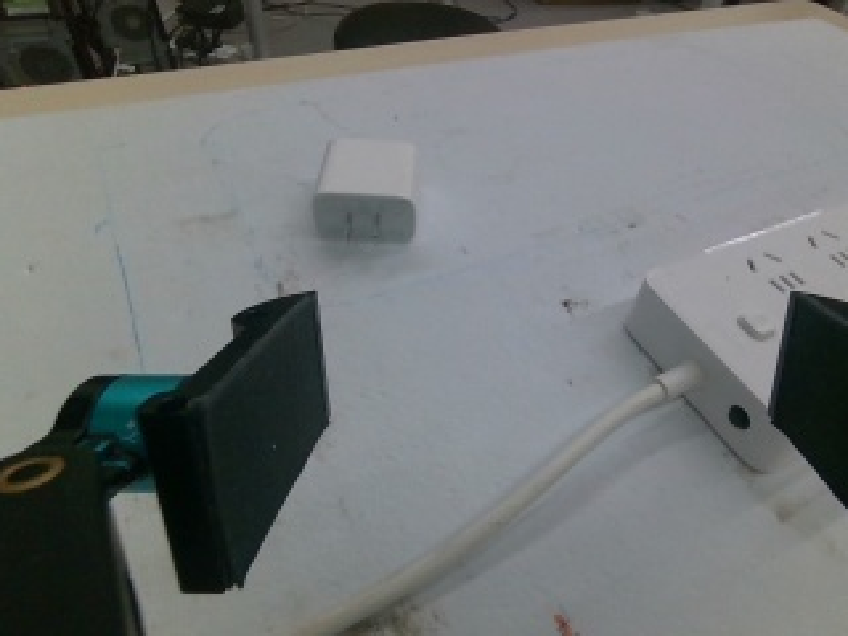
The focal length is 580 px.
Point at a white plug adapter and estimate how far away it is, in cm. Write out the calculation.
Position in the image: (364, 205)
Edges: (316, 189), (414, 189)
Apparent size = 414 - 316 = 98 px
Real size ≈ 4.3 cm
Distance from the camera = focal length · real size / apparent size = 580 · 4.3 / 98 = 25.4 cm
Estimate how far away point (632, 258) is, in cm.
29.1
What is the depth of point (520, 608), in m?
0.172
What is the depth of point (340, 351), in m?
0.231
